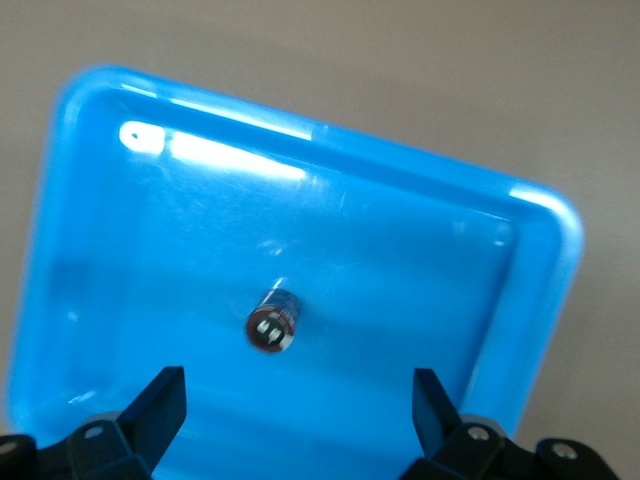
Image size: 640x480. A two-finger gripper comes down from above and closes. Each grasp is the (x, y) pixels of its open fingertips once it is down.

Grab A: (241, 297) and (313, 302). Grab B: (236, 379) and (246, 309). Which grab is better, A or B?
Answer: A

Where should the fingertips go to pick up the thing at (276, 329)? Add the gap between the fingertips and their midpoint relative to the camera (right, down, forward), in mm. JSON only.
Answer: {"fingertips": [[240, 299], [311, 329]], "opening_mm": 52, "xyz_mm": [-32, 47, 262]}

